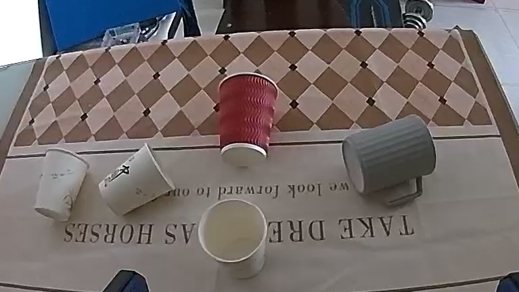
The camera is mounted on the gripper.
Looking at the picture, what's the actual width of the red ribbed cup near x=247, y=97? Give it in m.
Approximately 0.077 m.
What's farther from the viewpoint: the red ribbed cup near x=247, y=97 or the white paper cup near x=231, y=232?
That's the red ribbed cup.
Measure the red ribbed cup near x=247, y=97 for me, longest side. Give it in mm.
Estimated 130 mm.
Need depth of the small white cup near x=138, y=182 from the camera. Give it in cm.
I'd estimate 50.6 cm.
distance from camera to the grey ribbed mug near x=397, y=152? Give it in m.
0.516 m.
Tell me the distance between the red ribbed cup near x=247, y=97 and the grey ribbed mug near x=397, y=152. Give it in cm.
Around 21.6 cm, point to point.
